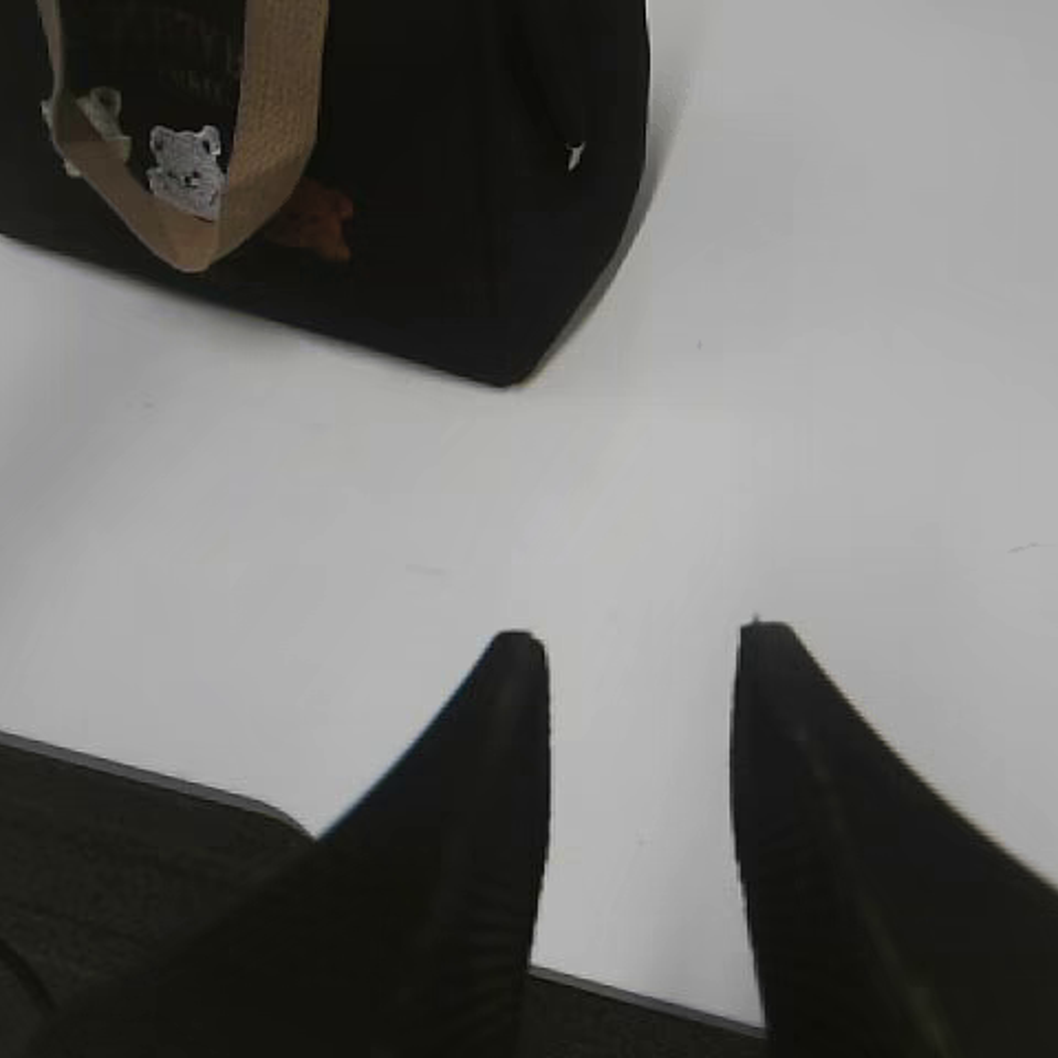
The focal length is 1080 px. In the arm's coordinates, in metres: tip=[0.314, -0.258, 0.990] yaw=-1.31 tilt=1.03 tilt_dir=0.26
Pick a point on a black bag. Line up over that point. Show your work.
Black bag: pixel (452, 177)
Spot straight below the gripper: (625, 1033)
Offset right in the image ≈ -0.058 m
Offset up in the image ≈ 0.238 m
Image right, in the arm's axes = (cos(yaw), sin(yaw)) = (cos(-1.31), sin(-1.31)) = (0.258, -0.966)
Image up, in the arm's axes = (-sin(yaw), cos(yaw)) = (0.966, 0.258)
Move = offset right × image right + offset up × image up = -0.058 × (0.258, -0.966) + 0.238 × (0.966, 0.258) = (0.215, 0.117) m
Target = tip + move = (0.314, -0.258) + (0.215, 0.117) = (0.529, -0.141) m
Distance to move = √(0.215² + 0.117²) = 0.245 m
Lined up before moving (within 0.02 m)? 0.245 ≥ 0.02, so no
